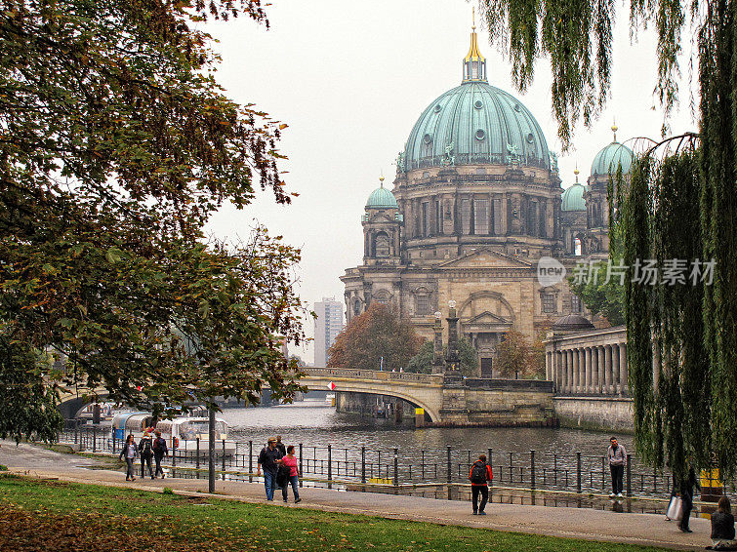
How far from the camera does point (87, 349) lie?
12.0 metres

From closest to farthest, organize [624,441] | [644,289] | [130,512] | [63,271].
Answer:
[63,271], [644,289], [130,512], [624,441]

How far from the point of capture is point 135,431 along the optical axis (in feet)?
236

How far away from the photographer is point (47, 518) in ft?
54.8

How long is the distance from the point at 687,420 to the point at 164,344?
7.01 metres

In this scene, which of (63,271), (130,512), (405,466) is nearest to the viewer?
(63,271)

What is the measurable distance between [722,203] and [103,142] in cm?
722

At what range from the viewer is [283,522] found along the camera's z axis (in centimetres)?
1797

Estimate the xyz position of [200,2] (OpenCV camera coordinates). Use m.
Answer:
(-2.14, -3.49, 13.35)

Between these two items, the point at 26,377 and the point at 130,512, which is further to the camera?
the point at 130,512

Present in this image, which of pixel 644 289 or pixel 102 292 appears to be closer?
pixel 102 292

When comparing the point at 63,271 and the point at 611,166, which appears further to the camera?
the point at 611,166

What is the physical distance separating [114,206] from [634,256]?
697 cm

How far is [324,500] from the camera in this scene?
80.8ft

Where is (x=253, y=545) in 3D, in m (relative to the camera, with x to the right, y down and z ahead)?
(-1.59, 3.73, 14.53)

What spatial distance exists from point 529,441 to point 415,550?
49201mm

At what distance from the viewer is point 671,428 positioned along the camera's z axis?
47.0 ft

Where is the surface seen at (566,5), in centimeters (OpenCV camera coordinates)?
(246, -336, 1301)

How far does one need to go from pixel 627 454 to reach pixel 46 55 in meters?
17.2

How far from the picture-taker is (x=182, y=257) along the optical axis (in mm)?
12316

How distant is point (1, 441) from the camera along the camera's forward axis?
46.2 m

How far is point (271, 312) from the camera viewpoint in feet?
46.2

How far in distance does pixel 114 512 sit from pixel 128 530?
2838mm
